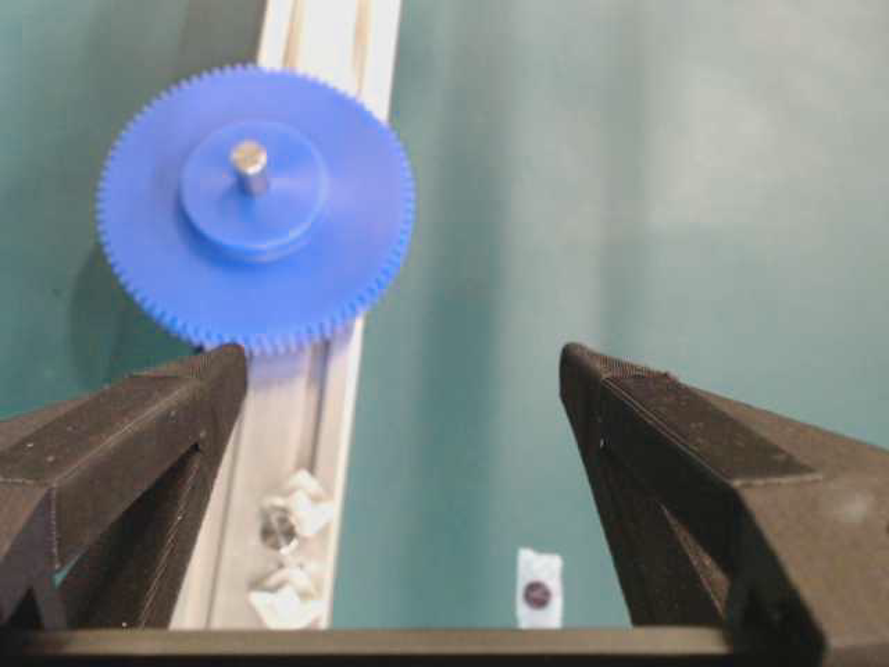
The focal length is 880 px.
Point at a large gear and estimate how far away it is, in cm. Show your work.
Location: (270, 270)
Edge pixels: (99, 185), (408, 236)
Size in pixels = √((408 - 99)² + (236 - 185)²) = 313 px
Real size ≈ 12.4 cm
Depth = focal length × real size / size in pixels = 880 × 12.4 / 313 = 34.9 cm
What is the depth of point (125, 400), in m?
0.124
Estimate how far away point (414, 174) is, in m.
0.425
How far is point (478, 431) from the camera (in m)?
0.387
